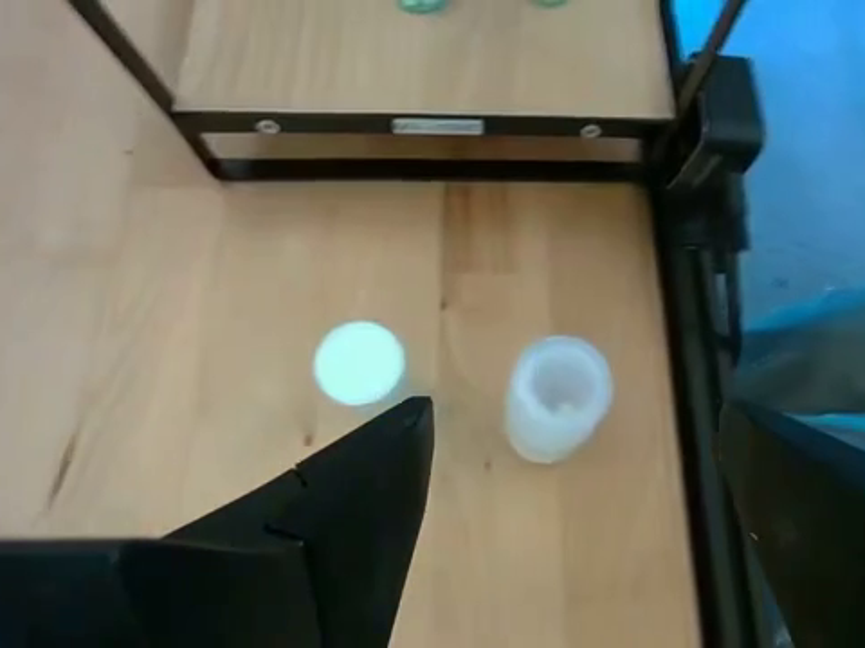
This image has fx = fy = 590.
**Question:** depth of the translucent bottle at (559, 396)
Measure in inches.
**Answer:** 7.1 in

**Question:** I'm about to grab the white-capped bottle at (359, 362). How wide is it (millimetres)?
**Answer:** 28 mm

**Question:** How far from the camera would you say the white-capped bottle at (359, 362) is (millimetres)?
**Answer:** 176 mm

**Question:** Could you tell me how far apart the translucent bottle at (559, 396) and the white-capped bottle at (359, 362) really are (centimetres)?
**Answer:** 6.2 cm

